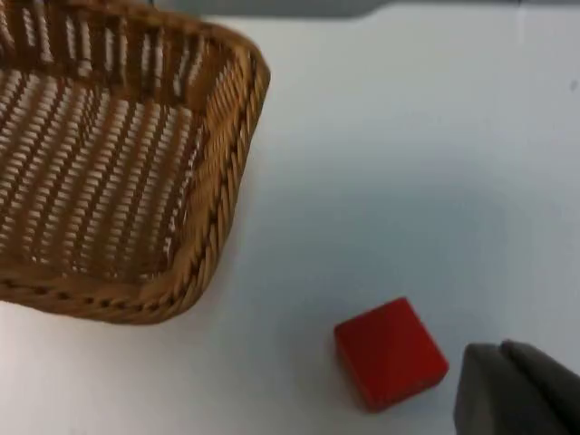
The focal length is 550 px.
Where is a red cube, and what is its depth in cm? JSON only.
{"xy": [393, 360], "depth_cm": 32.7}
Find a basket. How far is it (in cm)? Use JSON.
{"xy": [131, 101], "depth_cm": 47.7}
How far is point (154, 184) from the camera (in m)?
0.44
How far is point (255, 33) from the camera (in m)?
0.60
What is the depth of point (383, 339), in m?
0.34
